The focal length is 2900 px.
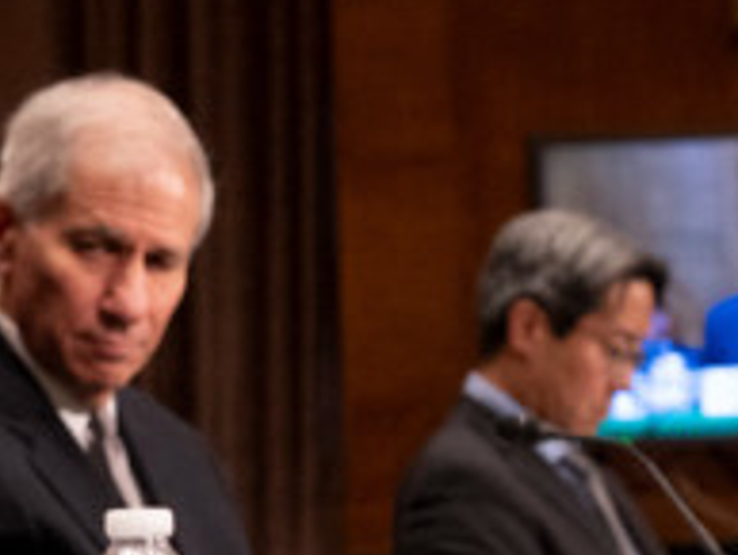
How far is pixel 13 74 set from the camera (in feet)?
25.2

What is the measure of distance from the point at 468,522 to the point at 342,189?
331 cm

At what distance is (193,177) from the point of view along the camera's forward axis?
148 inches

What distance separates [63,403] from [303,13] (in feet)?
13.2

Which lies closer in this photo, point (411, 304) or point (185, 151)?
point (185, 151)

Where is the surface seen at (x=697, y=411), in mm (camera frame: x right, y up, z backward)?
(768, -313, -6991)

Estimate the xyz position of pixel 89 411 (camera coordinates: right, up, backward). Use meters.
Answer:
(-0.35, -0.17, -3.66)

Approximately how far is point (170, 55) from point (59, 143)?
387 centimetres

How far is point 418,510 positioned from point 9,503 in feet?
3.86

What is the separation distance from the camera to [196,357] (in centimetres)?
743

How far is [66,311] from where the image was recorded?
11.7 ft

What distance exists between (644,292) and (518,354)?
0.74 ft

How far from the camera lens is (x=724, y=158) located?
23.8 feet

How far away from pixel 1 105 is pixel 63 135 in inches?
160

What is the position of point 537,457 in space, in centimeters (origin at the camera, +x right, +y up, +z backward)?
(25, -27, -451)

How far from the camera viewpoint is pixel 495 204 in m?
7.43

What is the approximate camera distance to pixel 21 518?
3221mm

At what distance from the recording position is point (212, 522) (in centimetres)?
374

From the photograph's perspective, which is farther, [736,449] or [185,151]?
[736,449]

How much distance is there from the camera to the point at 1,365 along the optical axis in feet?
11.6
